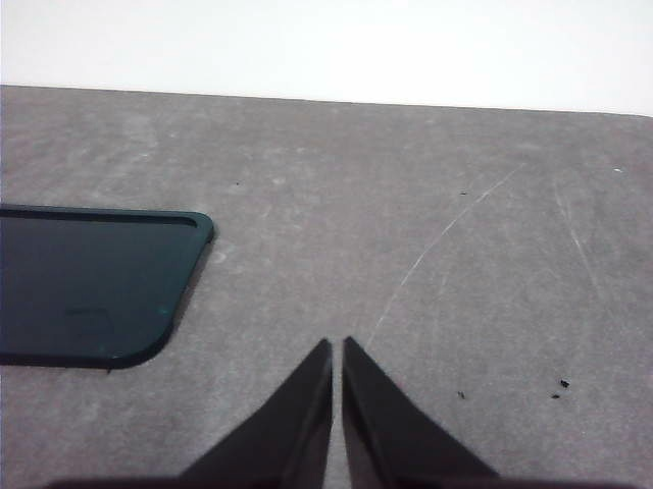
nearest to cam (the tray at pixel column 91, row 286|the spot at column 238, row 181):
tray at pixel column 91, row 286
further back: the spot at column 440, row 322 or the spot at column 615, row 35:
spot at column 615, row 35
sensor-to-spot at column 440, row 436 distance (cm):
8
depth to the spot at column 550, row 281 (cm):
35
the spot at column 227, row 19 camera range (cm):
63
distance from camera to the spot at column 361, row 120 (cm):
63
